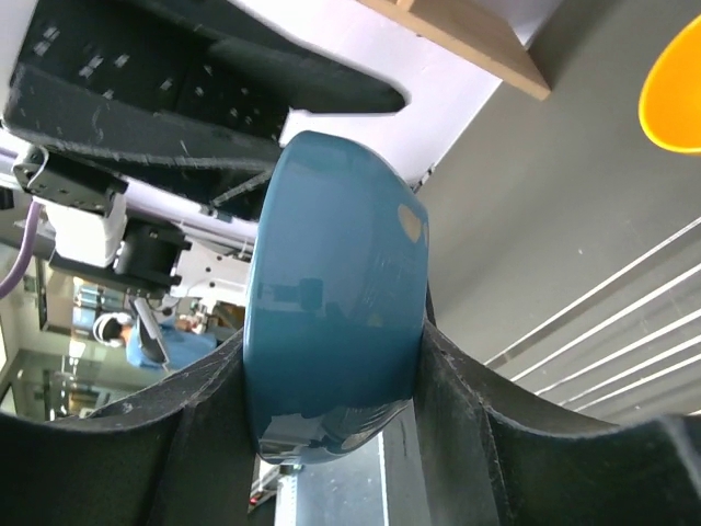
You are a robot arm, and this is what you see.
Q: Set the gripper width for the blue bowl @ (340, 267): how wide is it? In meters, please.
A: 0.05 metres
Q: Longest side of the blue bowl @ (340, 267) — how long? In meters, please.
A: 0.09 metres
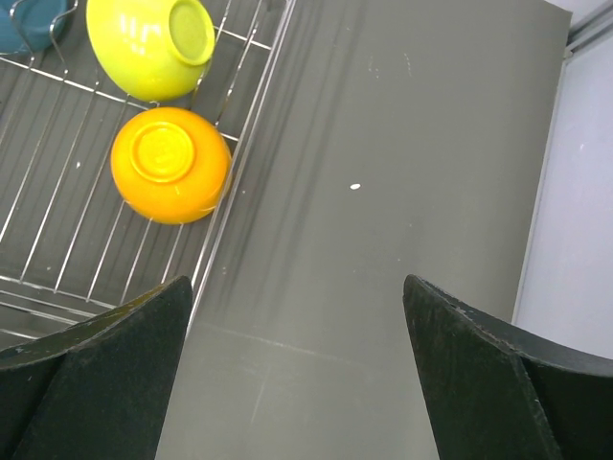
Q: Set the gripper width for the orange bowl @ (170, 160): how wide is it? In meters, please.
A: 0.10 metres
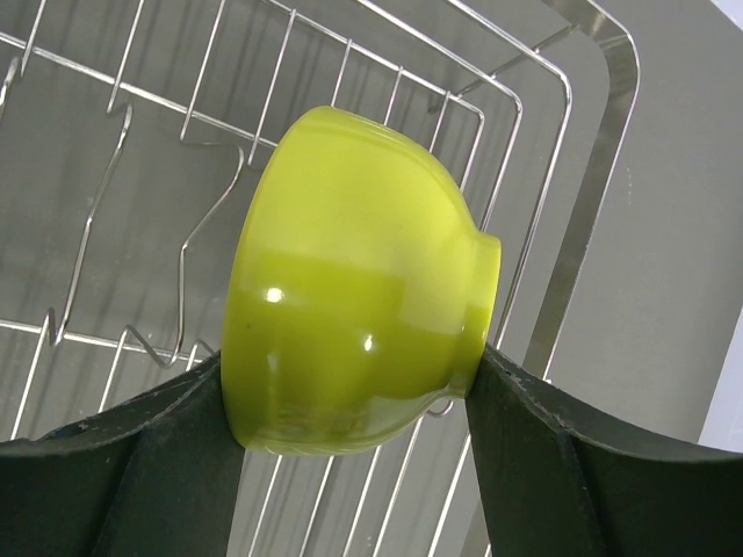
Q: Set the gripper width for the yellow-green bowl @ (365, 281): how wide is it? In meters, please.
A: 0.07 metres
